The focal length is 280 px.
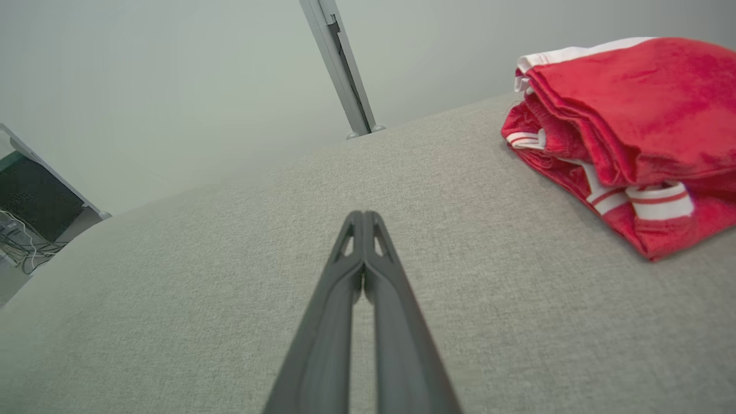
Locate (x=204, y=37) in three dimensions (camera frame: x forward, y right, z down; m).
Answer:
(0.603, -0.353, -0.360)

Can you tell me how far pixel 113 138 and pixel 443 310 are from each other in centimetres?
101.9

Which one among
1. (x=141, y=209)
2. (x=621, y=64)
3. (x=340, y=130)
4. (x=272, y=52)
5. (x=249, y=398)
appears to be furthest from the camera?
(x=340, y=130)

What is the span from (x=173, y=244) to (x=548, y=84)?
0.43 meters

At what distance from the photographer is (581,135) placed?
19.0 cm

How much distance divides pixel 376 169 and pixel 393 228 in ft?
0.34

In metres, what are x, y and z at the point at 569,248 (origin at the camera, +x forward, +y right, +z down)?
(0.181, 0.134, 0.030)

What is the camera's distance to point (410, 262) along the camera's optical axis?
0.692 ft

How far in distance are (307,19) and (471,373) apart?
65.4cm

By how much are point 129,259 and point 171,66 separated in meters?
0.51

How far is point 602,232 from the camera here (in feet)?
0.60

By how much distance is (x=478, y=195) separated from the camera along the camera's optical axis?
24.0 centimetres

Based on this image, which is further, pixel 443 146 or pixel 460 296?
pixel 443 146

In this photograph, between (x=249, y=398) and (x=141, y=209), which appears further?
(x=141, y=209)

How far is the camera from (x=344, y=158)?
0.38 m

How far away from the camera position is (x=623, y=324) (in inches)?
5.60

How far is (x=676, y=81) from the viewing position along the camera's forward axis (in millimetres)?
194

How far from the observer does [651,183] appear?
0.15 metres

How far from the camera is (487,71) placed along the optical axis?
60.7 centimetres

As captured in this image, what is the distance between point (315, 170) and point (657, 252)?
1.087 ft

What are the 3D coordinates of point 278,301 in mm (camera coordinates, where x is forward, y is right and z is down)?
(226, -71, 80)

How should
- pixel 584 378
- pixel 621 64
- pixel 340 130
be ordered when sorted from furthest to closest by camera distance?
pixel 340 130
pixel 621 64
pixel 584 378

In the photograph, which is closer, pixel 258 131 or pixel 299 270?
pixel 299 270
